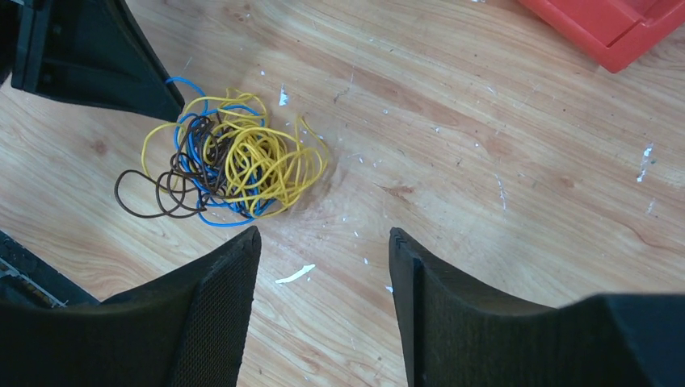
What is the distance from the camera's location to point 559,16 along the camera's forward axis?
0.696 feet

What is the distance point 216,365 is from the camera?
0.308 feet

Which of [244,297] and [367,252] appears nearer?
[244,297]

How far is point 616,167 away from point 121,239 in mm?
381

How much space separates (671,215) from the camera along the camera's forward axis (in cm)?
22.0

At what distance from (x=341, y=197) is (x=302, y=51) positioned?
0.393 ft

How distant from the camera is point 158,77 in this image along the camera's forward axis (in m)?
0.22

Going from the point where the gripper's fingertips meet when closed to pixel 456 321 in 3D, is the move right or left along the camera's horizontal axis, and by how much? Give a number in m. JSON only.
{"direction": "right", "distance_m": 0.028}

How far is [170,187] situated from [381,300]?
0.19m

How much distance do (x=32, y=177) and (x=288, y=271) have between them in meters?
0.26

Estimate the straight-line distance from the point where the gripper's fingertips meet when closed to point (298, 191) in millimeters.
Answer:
115

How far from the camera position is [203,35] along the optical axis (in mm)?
290

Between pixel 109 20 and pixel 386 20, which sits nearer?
pixel 109 20

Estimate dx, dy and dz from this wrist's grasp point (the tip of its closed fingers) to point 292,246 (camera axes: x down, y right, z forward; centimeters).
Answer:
(2.3, -3.0, 11.7)

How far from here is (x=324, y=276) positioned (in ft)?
0.85

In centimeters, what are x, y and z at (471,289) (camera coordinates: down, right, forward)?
(2.3, 3.2, 8.3)

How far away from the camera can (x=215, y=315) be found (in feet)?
0.30

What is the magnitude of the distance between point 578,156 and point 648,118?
48 mm

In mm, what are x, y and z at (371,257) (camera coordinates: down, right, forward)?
(48, 23, 255)

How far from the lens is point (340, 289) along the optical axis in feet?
0.85

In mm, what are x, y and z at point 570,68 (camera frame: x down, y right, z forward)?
(-85, 158, 235)

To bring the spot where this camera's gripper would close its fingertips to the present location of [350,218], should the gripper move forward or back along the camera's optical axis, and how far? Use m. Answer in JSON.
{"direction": "forward", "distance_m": 0.110}

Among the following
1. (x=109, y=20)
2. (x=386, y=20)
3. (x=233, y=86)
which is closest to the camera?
(x=109, y=20)

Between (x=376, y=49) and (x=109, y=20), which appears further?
(x=376, y=49)

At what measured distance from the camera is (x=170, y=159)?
29.0 centimetres

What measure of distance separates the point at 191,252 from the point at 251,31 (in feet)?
0.62

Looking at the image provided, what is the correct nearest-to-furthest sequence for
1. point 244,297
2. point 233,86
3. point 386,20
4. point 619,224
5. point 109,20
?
point 244,297, point 109,20, point 619,224, point 386,20, point 233,86
